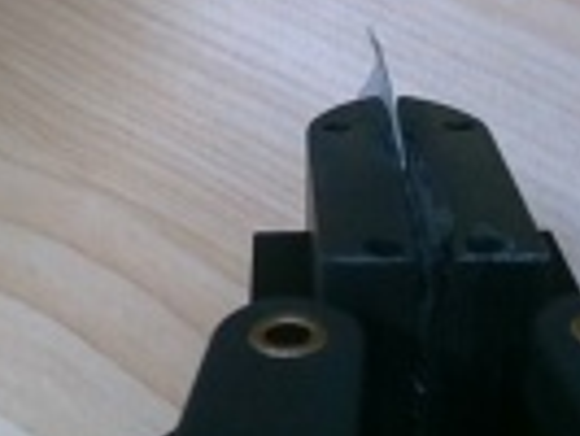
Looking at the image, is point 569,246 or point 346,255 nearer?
point 346,255

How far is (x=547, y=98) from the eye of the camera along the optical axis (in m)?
0.185

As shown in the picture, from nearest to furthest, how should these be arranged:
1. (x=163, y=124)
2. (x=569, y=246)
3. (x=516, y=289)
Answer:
(x=516, y=289)
(x=569, y=246)
(x=163, y=124)

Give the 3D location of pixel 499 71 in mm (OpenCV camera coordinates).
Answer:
(42, -30, 189)

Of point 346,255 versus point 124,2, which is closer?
point 346,255

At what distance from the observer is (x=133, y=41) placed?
0.207m

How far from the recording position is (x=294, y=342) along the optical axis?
0.075m

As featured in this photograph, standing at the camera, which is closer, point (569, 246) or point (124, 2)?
point (569, 246)

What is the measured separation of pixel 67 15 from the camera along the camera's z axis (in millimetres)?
212

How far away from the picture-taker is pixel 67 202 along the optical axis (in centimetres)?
19.5

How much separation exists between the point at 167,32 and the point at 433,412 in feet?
0.461

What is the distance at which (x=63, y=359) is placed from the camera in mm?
184

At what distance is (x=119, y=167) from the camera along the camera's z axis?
19.6 centimetres

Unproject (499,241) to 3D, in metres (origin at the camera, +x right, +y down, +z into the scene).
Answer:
(0.018, 0.002, 0.082)

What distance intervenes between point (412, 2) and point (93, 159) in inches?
2.93

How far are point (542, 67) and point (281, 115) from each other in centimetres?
5.4

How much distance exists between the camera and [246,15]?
20.4cm

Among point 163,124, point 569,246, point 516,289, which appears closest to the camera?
point 516,289

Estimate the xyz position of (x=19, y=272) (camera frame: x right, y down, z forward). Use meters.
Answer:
(-0.054, 0.010, 0.192)

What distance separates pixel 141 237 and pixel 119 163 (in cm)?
1.7

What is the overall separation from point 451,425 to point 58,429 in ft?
0.370

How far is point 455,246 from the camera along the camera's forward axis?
0.268 ft

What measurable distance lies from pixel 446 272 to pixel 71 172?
13.1 cm
